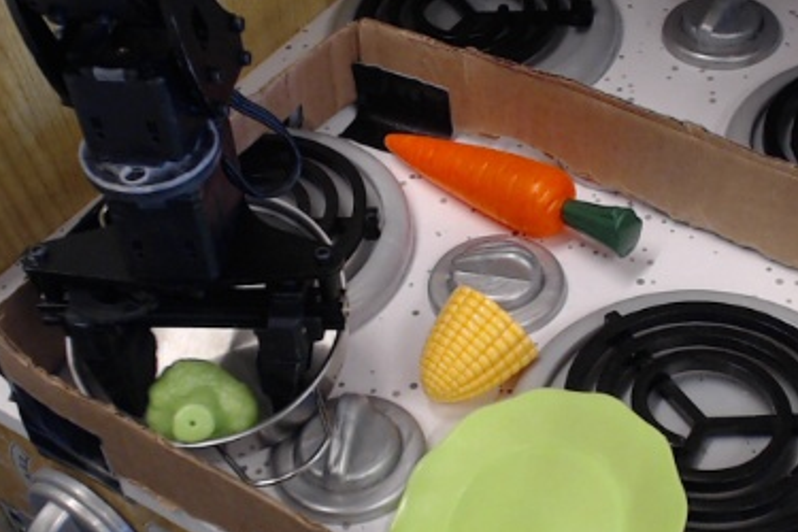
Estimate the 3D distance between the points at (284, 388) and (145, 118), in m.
0.113
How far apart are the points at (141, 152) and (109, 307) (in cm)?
7.5
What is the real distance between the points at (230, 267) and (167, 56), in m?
0.079
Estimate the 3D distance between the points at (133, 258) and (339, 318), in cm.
6.7
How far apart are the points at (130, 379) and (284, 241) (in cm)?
7.7
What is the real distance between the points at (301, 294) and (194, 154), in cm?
6.1
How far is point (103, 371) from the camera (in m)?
0.429
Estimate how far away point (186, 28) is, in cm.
33.8
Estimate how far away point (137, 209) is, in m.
0.380
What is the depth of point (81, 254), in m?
0.411
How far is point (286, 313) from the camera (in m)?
0.411
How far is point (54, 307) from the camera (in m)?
0.422
